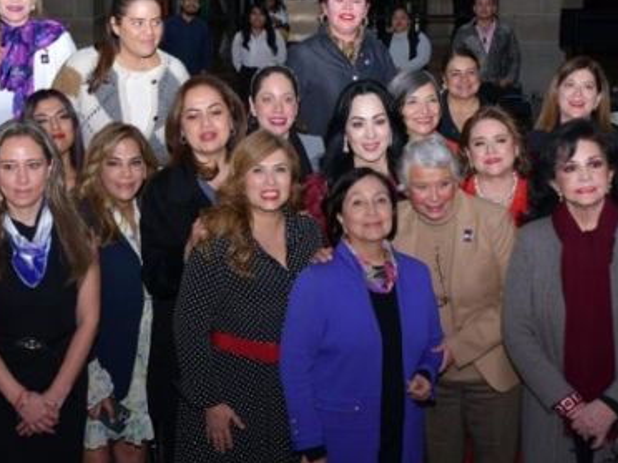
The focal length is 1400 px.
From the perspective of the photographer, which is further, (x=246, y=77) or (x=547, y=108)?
(x=246, y=77)

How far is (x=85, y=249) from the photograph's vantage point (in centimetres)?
476

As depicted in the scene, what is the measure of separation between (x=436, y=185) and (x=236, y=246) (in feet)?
2.53

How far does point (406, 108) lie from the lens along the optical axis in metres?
5.93

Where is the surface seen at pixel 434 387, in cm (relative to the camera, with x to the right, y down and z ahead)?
(45, 56, 501)

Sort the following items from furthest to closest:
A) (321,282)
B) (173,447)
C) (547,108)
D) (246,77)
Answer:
1. (246,77)
2. (547,108)
3. (173,447)
4. (321,282)

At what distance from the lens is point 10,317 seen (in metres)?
4.63

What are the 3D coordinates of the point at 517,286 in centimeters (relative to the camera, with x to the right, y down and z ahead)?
(72, 19, 483)

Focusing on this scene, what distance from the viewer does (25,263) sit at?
183 inches

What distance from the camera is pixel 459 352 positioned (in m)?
5.10

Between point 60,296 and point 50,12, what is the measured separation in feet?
41.9

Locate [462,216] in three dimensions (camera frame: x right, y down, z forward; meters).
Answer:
(0.56, -0.05, 5.15)

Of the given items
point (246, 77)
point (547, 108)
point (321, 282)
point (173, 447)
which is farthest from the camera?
point (246, 77)

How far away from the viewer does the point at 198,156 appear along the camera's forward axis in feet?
17.8

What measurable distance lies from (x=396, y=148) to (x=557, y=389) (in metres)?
1.37

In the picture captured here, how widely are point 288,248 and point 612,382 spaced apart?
120cm

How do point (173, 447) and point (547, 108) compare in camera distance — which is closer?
point (173, 447)

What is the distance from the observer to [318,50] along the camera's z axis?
273 inches

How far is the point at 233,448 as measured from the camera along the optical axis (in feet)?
16.4

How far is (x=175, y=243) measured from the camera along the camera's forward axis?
5.24m

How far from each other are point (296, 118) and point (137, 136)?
1.36 meters

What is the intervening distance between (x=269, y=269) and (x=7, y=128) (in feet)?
3.32
